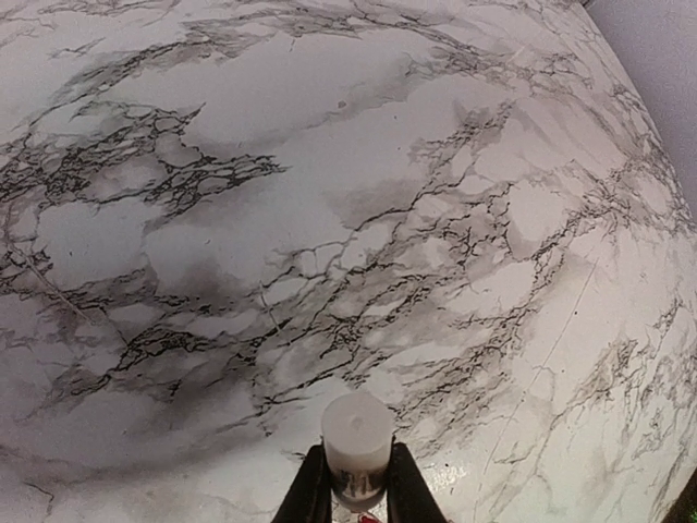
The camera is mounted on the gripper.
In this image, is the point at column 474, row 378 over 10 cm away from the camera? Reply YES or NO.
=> YES
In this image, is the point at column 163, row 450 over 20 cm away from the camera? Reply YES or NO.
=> NO
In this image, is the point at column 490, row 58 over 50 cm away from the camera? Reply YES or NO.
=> NO
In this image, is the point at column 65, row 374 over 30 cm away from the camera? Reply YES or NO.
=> NO
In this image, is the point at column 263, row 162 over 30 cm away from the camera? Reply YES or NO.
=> NO
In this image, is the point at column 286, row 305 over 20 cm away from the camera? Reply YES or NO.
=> NO
